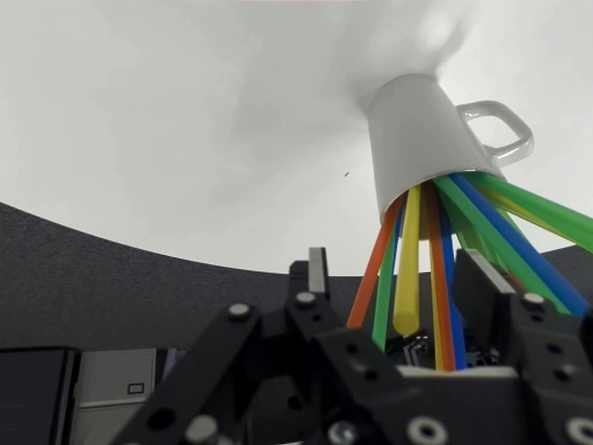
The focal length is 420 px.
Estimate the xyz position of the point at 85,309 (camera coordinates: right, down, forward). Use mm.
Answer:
(-1146, 472, 2336)

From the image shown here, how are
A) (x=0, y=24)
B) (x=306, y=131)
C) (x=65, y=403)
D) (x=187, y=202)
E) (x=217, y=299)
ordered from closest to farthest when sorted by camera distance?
1. (x=0, y=24)
2. (x=306, y=131)
3. (x=187, y=202)
4. (x=217, y=299)
5. (x=65, y=403)

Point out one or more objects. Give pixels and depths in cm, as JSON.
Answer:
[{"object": "handle", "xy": [514, 122], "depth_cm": 29.1}]

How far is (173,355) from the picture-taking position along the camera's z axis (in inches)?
120.00

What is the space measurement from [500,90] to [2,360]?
317.7 centimetres

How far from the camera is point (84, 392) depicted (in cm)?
277.3

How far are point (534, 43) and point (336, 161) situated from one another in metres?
0.183

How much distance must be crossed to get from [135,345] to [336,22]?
9.876 ft

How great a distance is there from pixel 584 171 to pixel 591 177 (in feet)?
0.077

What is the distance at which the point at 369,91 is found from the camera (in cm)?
33.5

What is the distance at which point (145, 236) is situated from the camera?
1.539ft

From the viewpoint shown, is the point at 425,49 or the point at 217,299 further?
the point at 217,299

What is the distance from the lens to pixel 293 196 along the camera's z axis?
44.2 cm

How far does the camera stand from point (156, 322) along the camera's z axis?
2619 millimetres

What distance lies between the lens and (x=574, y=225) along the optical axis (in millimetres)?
214

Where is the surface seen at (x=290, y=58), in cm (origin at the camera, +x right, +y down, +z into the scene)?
(-0.4, -11.7, 30.1)

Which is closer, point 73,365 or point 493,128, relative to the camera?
point 493,128

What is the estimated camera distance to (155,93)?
0.313 meters
